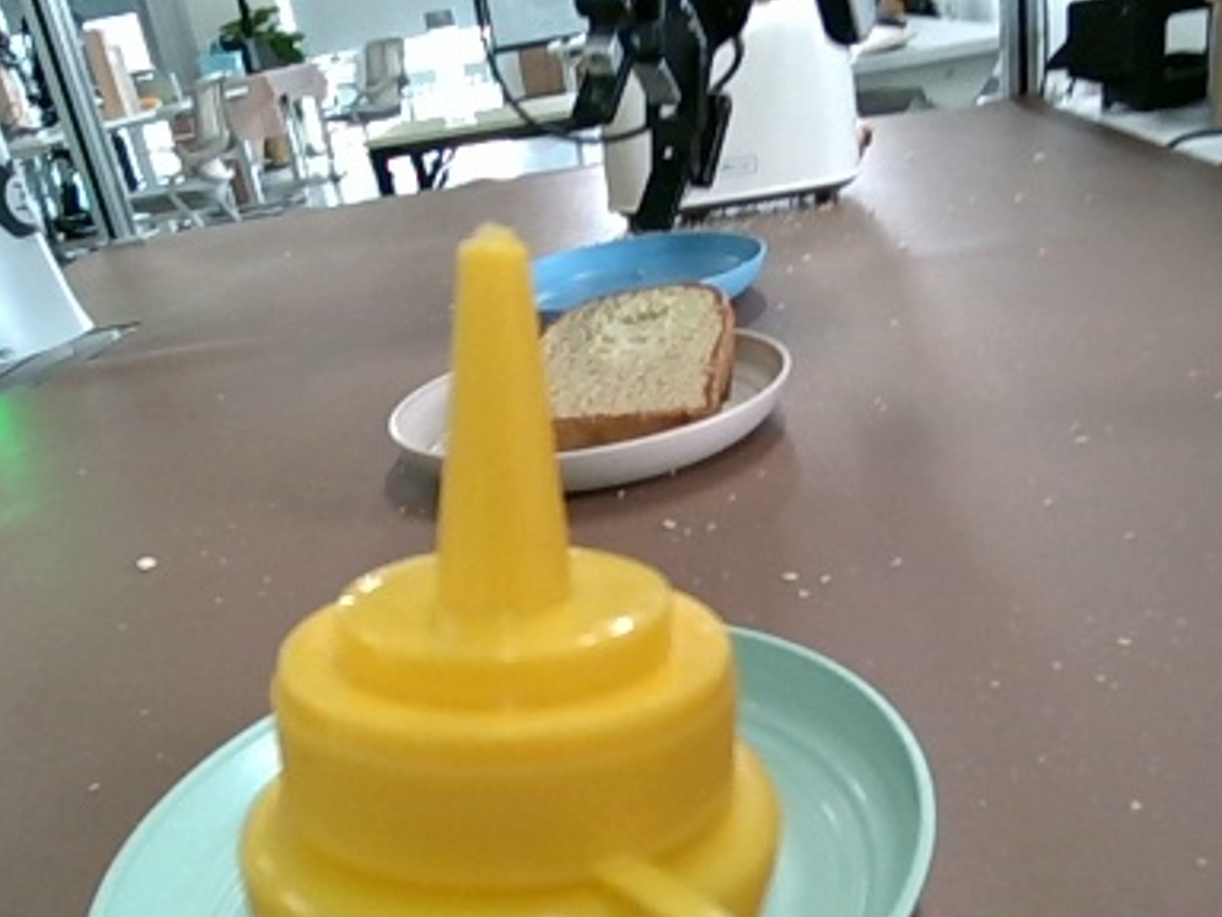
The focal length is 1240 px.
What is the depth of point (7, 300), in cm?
95.6
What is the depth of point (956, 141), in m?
1.302
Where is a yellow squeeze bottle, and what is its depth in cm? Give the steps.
Pixel: (510, 714)
Edges: (283, 771), (771, 865)
Apparent size = sqrt((771 - 283)**2 + (865 - 771)**2) = 497 px
Real size ~ 3.7 cm
Distance = focal length * real size / apparent size = 1240 * 3.7 / 497 = 9.2 cm
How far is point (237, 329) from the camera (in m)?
0.987
